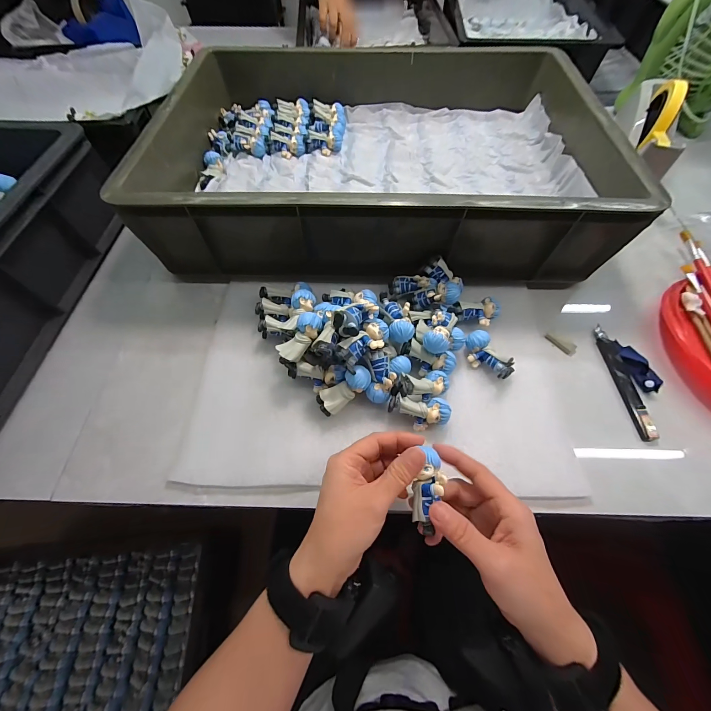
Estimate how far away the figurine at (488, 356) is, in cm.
35.2
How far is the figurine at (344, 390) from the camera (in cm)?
31.8
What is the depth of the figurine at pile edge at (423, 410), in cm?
32.2
